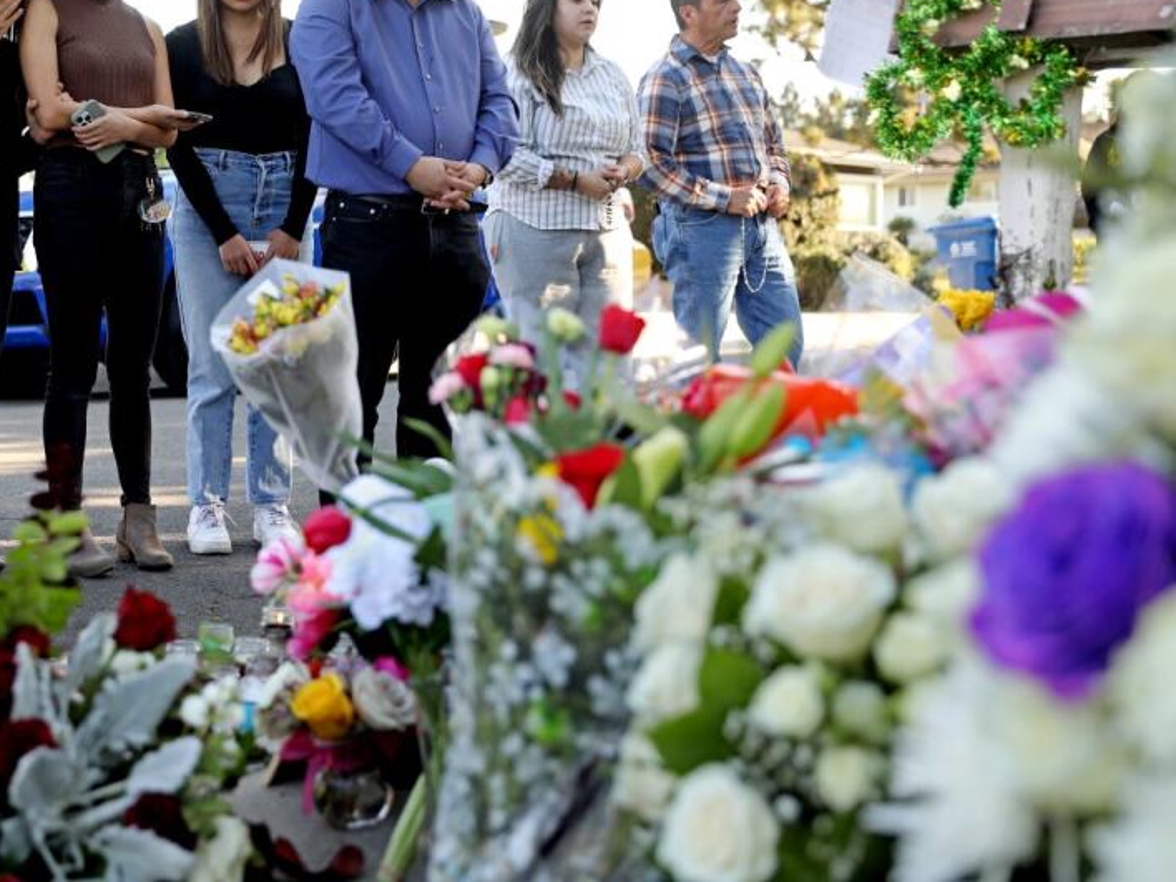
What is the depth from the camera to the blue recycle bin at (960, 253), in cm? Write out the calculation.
Edges: (966, 217), (966, 289)
True span across the line of sight ≈ 27.7 cm
Span in the image = 289 - 217 = 72 px
Focal length ≈ 1720 px
Depth = focal length × true span / span in the image = 1720 × 27.7 / 72 = 661.7 cm
